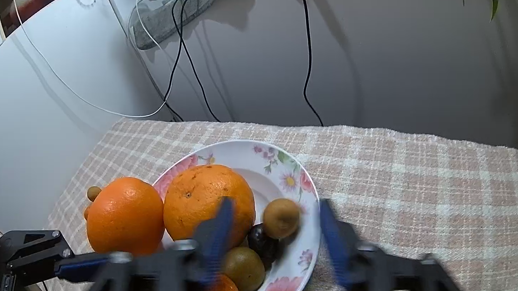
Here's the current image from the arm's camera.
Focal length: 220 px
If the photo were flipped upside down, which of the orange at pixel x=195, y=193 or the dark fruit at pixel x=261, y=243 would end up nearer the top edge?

The dark fruit.

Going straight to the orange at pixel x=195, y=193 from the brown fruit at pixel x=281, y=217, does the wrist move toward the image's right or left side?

Left.

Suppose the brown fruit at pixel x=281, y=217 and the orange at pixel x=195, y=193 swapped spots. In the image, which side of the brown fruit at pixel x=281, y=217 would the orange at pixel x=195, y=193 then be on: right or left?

Right.

